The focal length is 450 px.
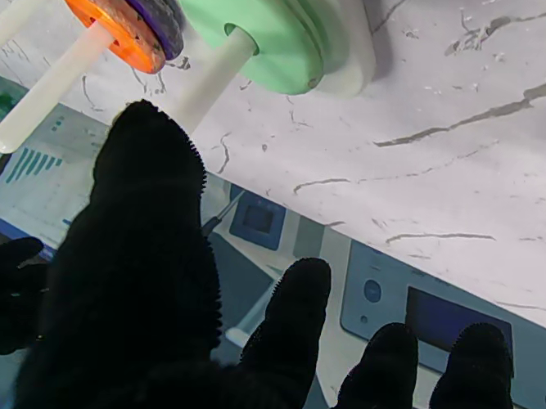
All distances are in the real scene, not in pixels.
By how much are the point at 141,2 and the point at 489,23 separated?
0.13m

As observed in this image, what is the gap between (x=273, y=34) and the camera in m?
0.14

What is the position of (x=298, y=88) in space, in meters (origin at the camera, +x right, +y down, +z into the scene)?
(0.010, -0.042, 0.164)

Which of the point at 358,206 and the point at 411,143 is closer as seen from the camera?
the point at 411,143

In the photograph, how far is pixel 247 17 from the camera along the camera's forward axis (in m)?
0.14

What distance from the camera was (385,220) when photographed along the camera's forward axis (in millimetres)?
306

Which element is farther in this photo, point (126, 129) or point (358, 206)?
point (358, 206)

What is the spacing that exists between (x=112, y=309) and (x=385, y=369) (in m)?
0.09

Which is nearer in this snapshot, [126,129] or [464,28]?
[126,129]

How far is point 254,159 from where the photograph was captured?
1.207 feet

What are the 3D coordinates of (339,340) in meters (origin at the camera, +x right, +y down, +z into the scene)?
(0.082, 0.166, 0.540)

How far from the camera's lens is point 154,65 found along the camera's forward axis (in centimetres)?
20.0

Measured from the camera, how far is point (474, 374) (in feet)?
0.41

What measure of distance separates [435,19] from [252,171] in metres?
0.28

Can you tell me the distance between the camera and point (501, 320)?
19.42 inches

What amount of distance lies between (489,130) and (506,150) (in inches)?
0.47

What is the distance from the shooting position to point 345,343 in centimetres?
53.7
